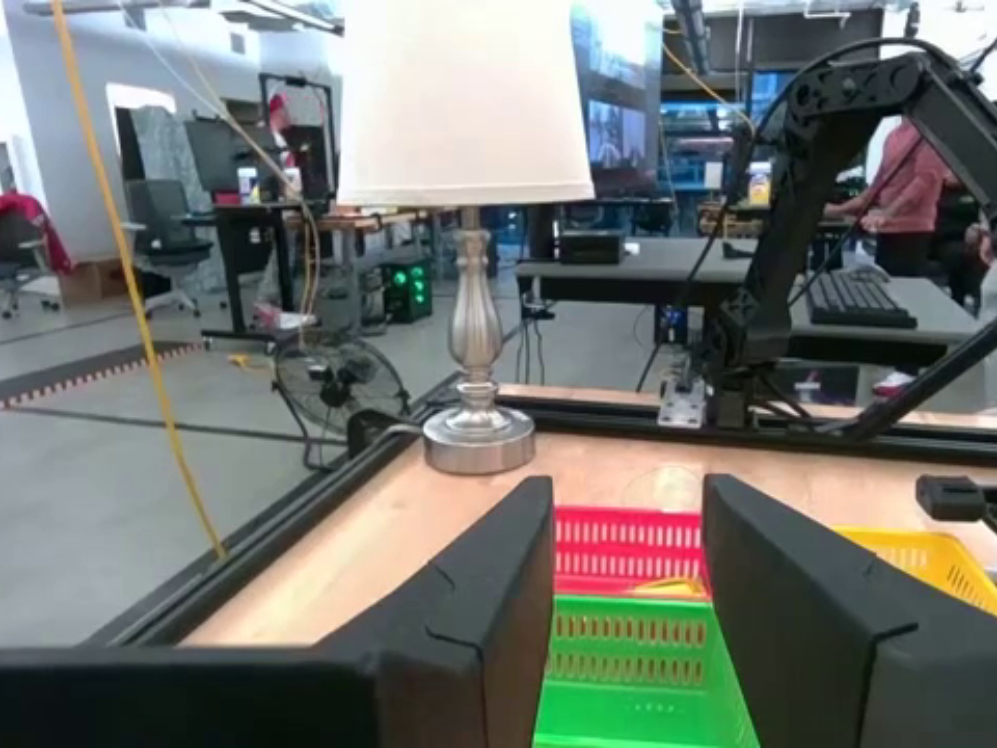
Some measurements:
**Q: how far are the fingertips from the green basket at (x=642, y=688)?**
34.8cm

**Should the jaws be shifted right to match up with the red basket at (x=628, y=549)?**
yes

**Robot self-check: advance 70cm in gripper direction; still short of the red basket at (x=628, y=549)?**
no

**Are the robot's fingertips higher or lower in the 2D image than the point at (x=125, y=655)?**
higher

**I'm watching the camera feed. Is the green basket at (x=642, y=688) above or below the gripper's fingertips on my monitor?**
below

